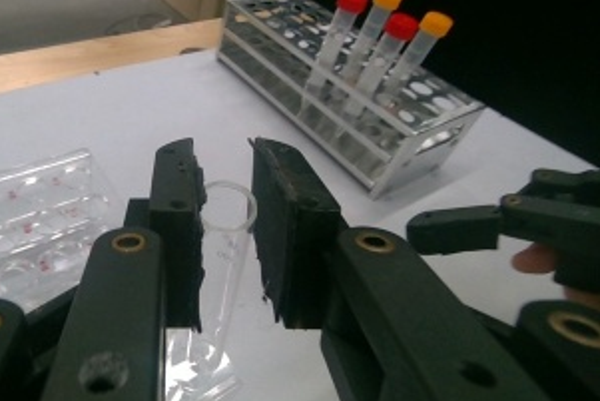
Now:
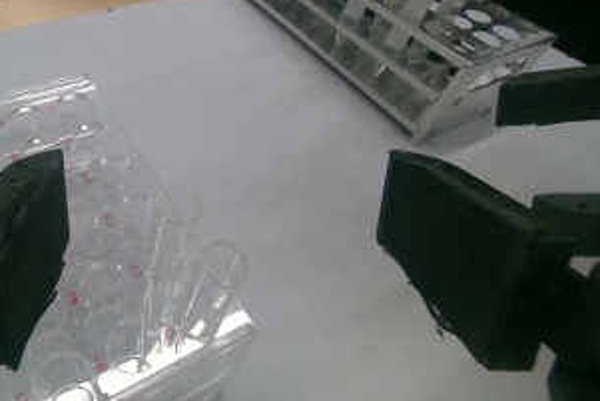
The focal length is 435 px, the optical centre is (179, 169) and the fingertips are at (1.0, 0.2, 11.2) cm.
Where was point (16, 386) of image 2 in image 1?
out of view
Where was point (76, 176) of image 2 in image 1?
[81, 243]
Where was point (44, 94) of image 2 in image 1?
[48, 168]
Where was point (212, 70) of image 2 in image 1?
[192, 132]
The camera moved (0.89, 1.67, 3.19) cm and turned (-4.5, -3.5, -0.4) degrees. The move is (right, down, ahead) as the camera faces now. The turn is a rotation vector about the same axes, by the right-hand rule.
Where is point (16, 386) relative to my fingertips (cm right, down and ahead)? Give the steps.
Same point in image 1: out of view, so can't triangulate
Depth ≈ 13.0 cm
Right of the camera = (x - centre x) × depth / focal length = (16 - 179) × 13.0 / 435 = -4.9 cm
Down from the camera = (y - centre y) × depth / focal length = (386 - 169) × 13.0 / 435 = 6.5 cm
From the fingertips = (right, down, depth) - fingertips = (-4.9, 6.5, 13.0) - (1.0, 0.2, 11.2) = (-5.9, 6.3, 1.8) cm
Between the fingers? no
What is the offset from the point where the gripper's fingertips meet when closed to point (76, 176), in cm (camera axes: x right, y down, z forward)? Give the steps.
Same point in image 1: (81, 243)
Lens distortion: small
With the camera's turn undone = (81, 243) rotated by (4.5, 3.5, 0.4) degrees = (109, 207)
Shift in x = 109 - 76 = 33 px
Pixels from centre = 109 - 179 = -70 px
Depth = (focal length × move right - pixels from centre × move ahead) / shift = (435 × 0.89 - (-70) × 3.19) / 33 = (387.15 - (-223.3)) / 33 = 610.45 / 33 = 18.5 cm
Right of the camera = (x - centre x) × depth / focal length = (76 - 179) × 18.5 / 435 = -4.4 cm
Down from the camera = (y - centre y) × depth / focal length = (176 - 169) × 18.5 / 435 = 0.3 cm
From the fingertips = (right, down, depth) - fingertips = (-4.4, 0.3, 18.5) - (1.0, 0.2, 11.2) = (-5.4, 0.1, 7.3) cm
Between the fingers? no
